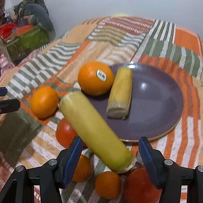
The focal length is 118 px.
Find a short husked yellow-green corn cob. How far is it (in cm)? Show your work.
Position in the image: (120, 93)
Opposite edges: (110, 90), (131, 95)
Apparent size = √((131 - 110)² + (95 - 90)²) = 22 px
Actual size ≈ 3.5 cm
Distance = focal length · actual size / apparent size = 118 · 3.5 / 22 = 18.8 cm
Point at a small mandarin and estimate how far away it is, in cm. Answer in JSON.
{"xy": [107, 184], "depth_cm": 11.0}
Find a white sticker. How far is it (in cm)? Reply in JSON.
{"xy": [101, 75], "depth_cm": 19.1}
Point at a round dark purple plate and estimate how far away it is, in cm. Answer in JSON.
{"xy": [159, 106], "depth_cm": 19.3}
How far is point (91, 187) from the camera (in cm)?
12.7
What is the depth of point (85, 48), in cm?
34.1
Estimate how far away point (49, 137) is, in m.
0.177
